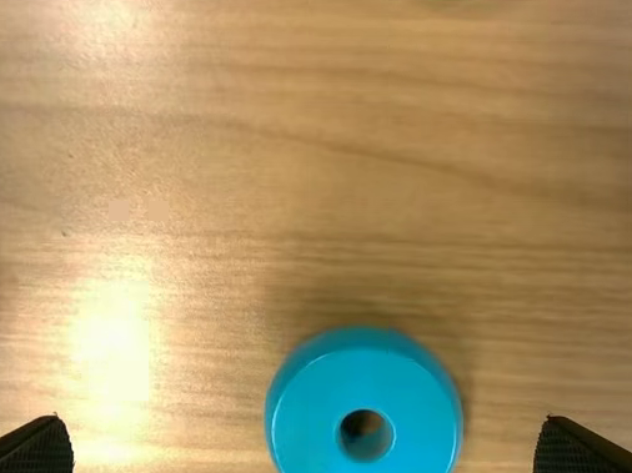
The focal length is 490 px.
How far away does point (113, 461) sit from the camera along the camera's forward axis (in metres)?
0.167

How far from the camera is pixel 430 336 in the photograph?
16.3 centimetres

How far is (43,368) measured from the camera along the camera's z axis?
16.6cm

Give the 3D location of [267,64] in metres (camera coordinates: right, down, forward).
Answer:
(-0.016, -0.056, 0.160)

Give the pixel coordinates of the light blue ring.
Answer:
(365, 427)

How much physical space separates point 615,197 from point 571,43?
5.1cm

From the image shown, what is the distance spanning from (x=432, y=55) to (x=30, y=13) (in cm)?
13.3

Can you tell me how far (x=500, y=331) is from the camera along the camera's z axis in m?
0.163

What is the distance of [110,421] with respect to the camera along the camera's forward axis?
166 millimetres

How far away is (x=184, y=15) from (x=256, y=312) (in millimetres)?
101

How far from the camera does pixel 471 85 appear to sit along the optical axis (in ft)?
0.523

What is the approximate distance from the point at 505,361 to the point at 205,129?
12.7cm

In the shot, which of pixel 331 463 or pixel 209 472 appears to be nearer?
pixel 331 463

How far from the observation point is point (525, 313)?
0.162m

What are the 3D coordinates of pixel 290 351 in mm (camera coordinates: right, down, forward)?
(-9, 39, 164)

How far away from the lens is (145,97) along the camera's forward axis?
161 mm

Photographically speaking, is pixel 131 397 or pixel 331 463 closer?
pixel 331 463
